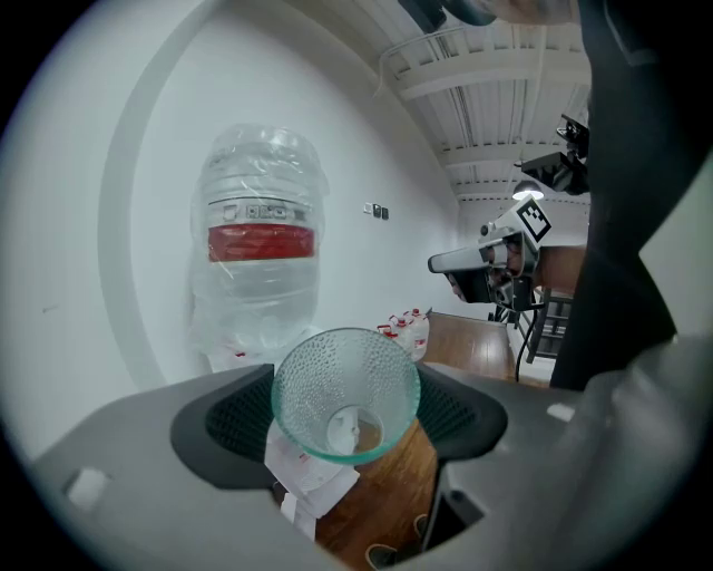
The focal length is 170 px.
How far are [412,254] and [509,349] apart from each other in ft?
6.00

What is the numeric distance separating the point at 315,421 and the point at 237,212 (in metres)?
0.29

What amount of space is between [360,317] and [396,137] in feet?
6.15

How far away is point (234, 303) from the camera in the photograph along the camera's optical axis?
23.4 cm

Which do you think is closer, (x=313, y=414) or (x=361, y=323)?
(x=313, y=414)

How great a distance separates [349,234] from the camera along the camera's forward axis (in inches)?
42.24

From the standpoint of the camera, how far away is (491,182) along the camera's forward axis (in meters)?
3.75

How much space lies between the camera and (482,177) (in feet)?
12.03

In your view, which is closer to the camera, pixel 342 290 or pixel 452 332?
pixel 342 290

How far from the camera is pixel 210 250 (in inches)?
8.73

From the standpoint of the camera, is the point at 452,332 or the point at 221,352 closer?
the point at 221,352

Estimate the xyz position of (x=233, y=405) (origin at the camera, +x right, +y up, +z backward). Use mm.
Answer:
(-46, -45, -45)

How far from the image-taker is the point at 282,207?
25.5 cm

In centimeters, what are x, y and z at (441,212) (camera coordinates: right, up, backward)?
(159.8, 136.7, -291.5)

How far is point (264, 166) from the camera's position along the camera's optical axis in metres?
0.22

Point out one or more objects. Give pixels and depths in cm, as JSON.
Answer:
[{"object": "cup", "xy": [347, 394], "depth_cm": 7.1}]

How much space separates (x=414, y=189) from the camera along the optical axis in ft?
6.18

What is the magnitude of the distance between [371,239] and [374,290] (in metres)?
0.41
